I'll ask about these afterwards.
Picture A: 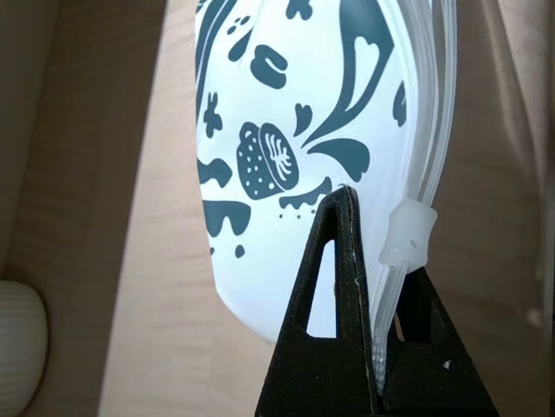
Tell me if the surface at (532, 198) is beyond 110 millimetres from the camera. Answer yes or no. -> yes
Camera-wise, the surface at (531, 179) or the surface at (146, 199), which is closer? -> the surface at (531, 179)
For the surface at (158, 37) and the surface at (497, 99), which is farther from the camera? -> the surface at (158, 37)
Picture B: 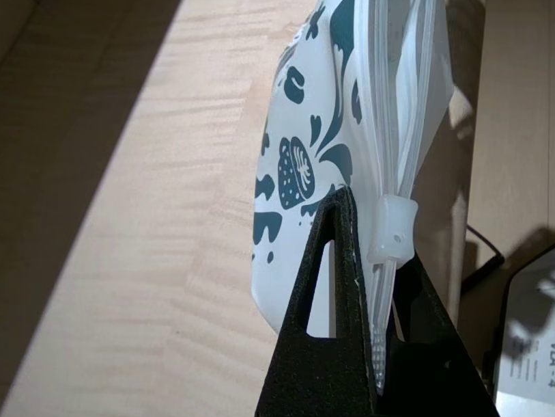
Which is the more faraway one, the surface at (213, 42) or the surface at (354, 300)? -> the surface at (213, 42)
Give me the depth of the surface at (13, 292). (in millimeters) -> 267 millimetres
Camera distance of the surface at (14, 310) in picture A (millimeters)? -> 287 millimetres
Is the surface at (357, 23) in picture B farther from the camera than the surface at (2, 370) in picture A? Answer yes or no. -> no
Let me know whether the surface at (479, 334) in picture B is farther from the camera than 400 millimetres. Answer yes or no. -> yes
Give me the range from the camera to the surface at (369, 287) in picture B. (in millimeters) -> 89 millimetres
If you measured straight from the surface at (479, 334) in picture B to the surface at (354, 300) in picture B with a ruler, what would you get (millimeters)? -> 905 millimetres
